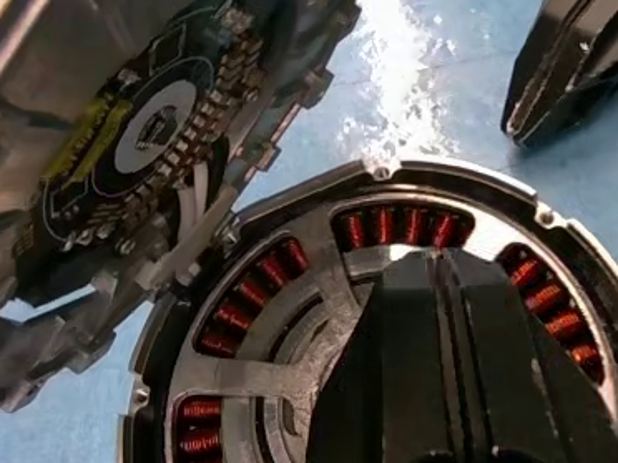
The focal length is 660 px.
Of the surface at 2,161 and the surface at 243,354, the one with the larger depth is the surface at 243,354.
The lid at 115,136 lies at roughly 8.6 centimeters from the camera.
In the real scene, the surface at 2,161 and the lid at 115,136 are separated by 2.2 centimeters, point to point.
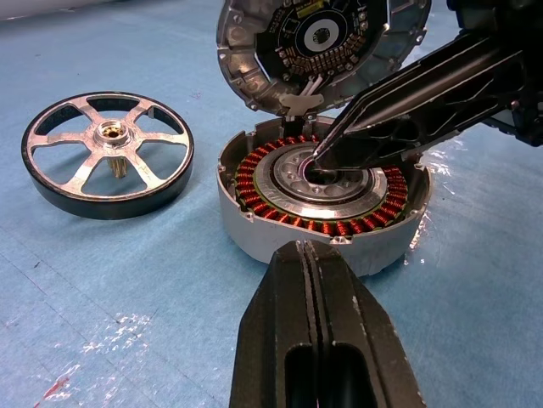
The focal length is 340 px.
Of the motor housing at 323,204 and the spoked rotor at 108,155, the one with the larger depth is the spoked rotor.
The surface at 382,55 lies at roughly 15.9 centimeters from the camera.
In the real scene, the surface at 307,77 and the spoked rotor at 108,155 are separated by 10.8 centimeters, point to point.
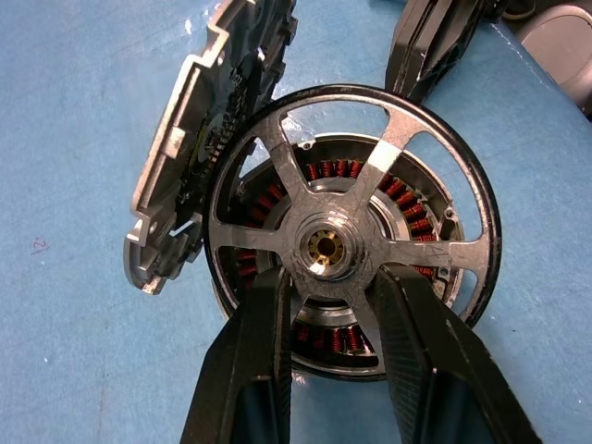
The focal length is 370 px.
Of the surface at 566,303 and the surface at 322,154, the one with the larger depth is the surface at 566,303.
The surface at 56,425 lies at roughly 16.0 centimeters from the camera.
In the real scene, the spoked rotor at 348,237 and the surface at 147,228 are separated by 4.6 centimeters, point to point.
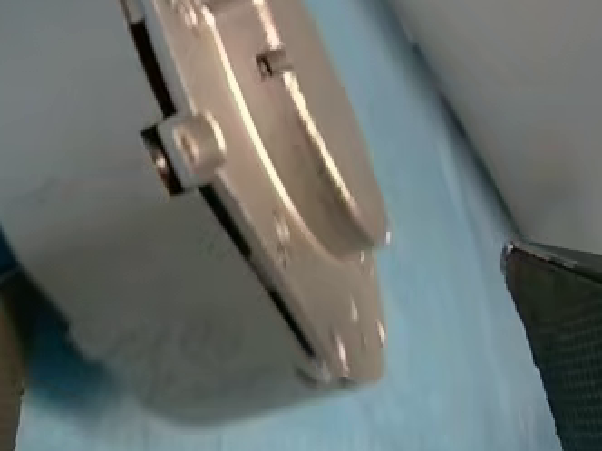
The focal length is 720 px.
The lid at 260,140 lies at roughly 9.2 centimeters from the camera.
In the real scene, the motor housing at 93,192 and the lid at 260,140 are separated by 2.2 centimeters, point to point.
